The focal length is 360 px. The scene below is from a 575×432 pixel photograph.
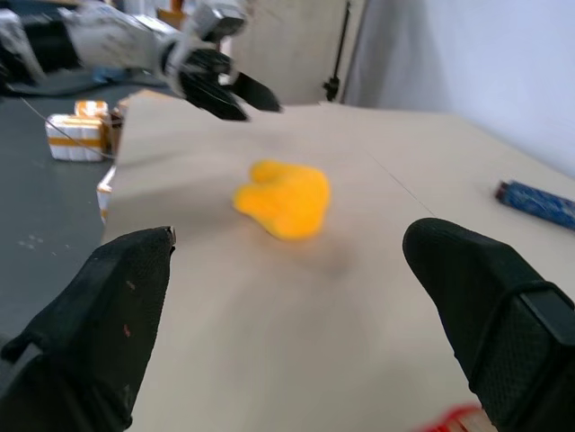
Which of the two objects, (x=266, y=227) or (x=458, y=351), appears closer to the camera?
(x=458, y=351)

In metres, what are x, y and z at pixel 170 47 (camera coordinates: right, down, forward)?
(-0.123, -0.182, 0.382)

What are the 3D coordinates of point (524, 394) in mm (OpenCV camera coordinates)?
(42, 31, 61)

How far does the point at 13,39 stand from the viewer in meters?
0.342

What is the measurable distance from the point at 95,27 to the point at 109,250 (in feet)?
1.272

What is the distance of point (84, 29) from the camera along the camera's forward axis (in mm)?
363

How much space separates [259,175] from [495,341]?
1.091 feet

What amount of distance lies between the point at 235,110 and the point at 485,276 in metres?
0.340

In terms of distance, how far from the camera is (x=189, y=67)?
0.369 metres

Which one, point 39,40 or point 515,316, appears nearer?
point 515,316

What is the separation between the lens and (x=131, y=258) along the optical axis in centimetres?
7.3

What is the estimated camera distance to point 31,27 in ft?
1.140

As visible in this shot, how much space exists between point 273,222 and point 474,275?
0.972ft

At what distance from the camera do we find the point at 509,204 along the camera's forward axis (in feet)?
1.688

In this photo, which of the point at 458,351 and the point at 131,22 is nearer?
the point at 458,351

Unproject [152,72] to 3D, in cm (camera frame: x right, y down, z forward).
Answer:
(-15.2, -16.5, 40.7)

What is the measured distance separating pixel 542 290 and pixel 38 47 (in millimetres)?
451

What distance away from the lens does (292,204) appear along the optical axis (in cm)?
35.5

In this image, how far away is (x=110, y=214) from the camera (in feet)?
1.299

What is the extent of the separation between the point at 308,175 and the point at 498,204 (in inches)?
13.53

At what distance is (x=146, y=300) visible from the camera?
7.7 cm
